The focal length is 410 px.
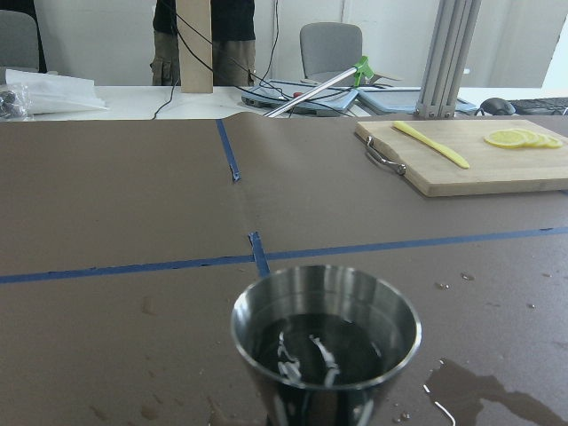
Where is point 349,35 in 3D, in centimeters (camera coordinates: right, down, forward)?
(36.0, -99.8, 229.5)

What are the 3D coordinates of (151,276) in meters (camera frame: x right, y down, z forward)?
(-0.107, 0.049, 0.331)

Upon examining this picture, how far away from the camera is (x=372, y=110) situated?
116.7 centimetres

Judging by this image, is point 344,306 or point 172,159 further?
point 172,159

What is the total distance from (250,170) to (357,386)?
1.250 feet

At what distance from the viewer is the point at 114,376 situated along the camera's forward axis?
0.816 feet

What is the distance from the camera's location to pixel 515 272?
0.363 metres

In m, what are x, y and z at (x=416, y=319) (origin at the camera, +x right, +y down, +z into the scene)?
(0.066, 0.053, 0.207)

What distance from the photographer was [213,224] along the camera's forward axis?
40.4cm

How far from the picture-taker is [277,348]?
0.219 meters

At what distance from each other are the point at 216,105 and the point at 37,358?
98.6 centimetres

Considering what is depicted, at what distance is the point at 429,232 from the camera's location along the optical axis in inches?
16.24

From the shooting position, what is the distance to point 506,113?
1.226 meters

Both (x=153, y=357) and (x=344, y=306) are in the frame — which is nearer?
(x=344, y=306)

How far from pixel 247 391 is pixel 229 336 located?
4.5cm

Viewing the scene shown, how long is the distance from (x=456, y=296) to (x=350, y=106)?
930 mm

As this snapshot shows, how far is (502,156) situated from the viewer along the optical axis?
566 mm

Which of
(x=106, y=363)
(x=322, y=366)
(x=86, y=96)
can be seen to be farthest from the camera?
(x=86, y=96)

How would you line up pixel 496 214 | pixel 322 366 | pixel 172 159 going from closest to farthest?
pixel 322 366, pixel 496 214, pixel 172 159

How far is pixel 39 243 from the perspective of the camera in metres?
0.362

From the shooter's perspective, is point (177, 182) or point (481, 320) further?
point (177, 182)

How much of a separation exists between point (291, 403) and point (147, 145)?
1.577ft

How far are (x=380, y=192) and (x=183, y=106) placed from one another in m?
0.792
